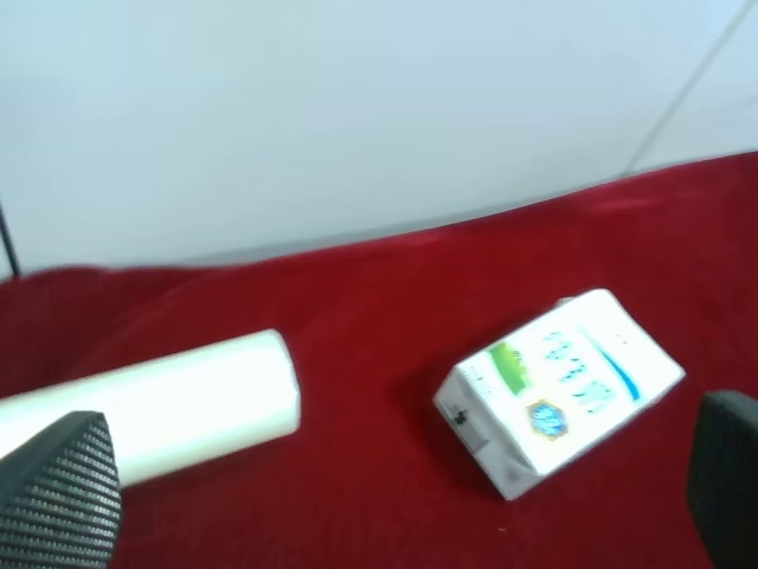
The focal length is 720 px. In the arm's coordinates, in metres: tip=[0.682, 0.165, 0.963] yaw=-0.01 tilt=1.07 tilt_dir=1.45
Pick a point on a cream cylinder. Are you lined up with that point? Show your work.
Cream cylinder: at (182, 409)
Spot straight below the gripper: below the picture
Error right in the picture ≈ -0.053 m
Error up in the picture ≈ 0.090 m
Picture right, in the arm's axes = (cos(yaw), sin(yaw)) = (cos(-0.01), sin(-0.01)) = (1.000, -0.010)
Picture up, in the arm's axes = (-sin(yaw), cos(yaw)) = (0.010, 1.000)
Move = error right × picture right + error up × picture up = -0.053 × (1.000, -0.010) + 0.090 × (0.010, 1.000) = (-0.052, 0.091) m
New position = tip + move = (0.682, 0.165) + (-0.052, 0.091) = (0.630, 0.256) m
Length of the move = √((-0.052)² + 0.091²) = 0.105 m
Lined up (within 0.02 m)? 0.105 ≥ 0.02, so no
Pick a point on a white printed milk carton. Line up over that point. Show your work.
White printed milk carton: at (543, 394)
Spot straight below the gripper: below the picture
Error right in the picture ≈ 0.110 m
Error up in the picture ≈ 0.114 m
Picture right, in the arm's axes = (cos(yaw), sin(yaw)) = (cos(-0.01), sin(-0.01)) = (1.000, -0.010)
Picture up, in the arm's axes = (-sin(yaw), cos(yaw)) = (0.010, 1.000)
Move = error right × picture right + error up × picture up = 0.110 × (1.000, -0.010) + 0.114 × (0.010, 1.000) = (0.111, 0.113) m
New position = tip + move = (0.682, 0.165) + (0.111, 0.113) = (0.793, 0.278) m
Length of the move = √(0.111² + 0.113²) = 0.158 m
Lined up to begin with (within 0.02 m)? 0.158 ≥ 0.02, so no
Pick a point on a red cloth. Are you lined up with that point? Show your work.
Red cloth: at (374, 486)
Spot straight below the gripper: below the picture
Error right in the picture ≈ 0.035 m
Error up in the picture ≈ 0.080 m
Picture right, in the arm's axes = (cos(yaw), sin(yaw)) = (cos(-0.01), sin(-0.01)) = (1.000, -0.010)
Picture up, in the arm's axes = (-sin(yaw), cos(yaw)) = (0.010, 1.000)
Move = error right × picture right + error up × picture up = 0.035 × (1.000, -0.010) + 0.080 × (0.010, 1.000) = (0.036, 0.080) m
New position = tip + move = (0.682, 0.165) + (0.036, 0.080) = (0.718, 0.245) m
Length of the move = √(0.036² + 0.080²) = 0.088 m
Lined up (within 0.02 m)? 0.088 ≥ 0.02, so no
